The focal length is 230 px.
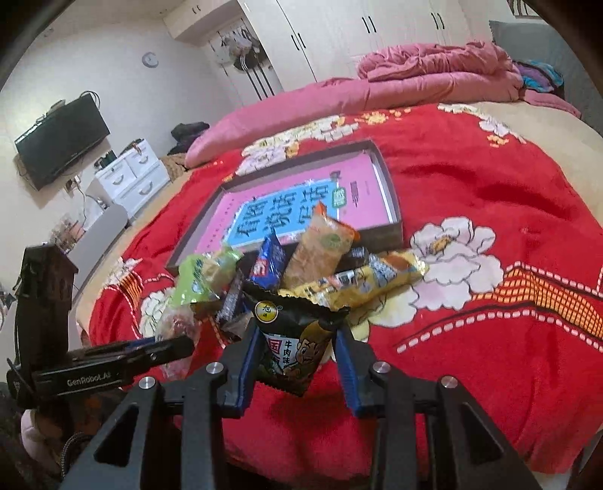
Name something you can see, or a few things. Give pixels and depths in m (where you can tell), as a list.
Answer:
- black beef-flavour snack packet (294, 343): 0.100 m
- yellow packet (362, 283): 0.160 m
- blue biscuit packet (268, 260): 0.192 m
- wall television (60, 140)
- rolled pink quilt (433, 68)

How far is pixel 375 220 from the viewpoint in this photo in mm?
238

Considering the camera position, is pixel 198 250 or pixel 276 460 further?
pixel 198 250

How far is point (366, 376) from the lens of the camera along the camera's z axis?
0.074 metres

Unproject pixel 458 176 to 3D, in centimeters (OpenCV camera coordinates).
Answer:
(20.1, -11.0, 22.6)

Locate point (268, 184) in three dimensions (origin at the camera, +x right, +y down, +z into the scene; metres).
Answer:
(-0.057, -0.145, 0.405)

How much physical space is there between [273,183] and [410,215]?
257 millimetres

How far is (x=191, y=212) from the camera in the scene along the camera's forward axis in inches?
17.93

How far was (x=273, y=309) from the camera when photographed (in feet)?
0.321

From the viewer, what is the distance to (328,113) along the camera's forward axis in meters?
0.597

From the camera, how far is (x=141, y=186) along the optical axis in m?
1.319

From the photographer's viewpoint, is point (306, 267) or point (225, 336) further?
point (225, 336)

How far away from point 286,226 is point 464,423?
0.899 ft

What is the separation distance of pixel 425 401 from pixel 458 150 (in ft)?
1.135

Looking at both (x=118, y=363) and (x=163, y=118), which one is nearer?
(x=118, y=363)

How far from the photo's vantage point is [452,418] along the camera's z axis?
47 mm

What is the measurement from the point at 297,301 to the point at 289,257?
0.359ft

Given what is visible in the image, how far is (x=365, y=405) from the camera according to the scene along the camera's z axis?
62 mm
